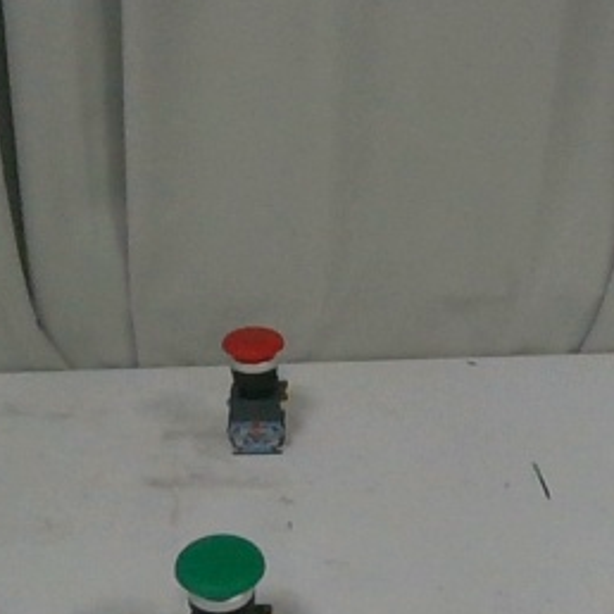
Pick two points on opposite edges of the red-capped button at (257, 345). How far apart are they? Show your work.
Physical size ≈ 3.8 cm
Edges: (222, 345), (284, 345)
Size in the image = 284 - 222 = 62 px
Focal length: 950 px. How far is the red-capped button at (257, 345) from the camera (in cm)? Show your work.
Depth = focal length × physical size / size in the image = 950 × 3.8 / 62 = 58.2 cm
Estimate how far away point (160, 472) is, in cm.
59.5
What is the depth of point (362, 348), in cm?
69.9
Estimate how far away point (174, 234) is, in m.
0.631
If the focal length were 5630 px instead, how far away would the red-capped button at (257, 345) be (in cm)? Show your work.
Depth = focal length × physical size / size in the image = 5630 × 3.8 / 62 = 345.1 cm
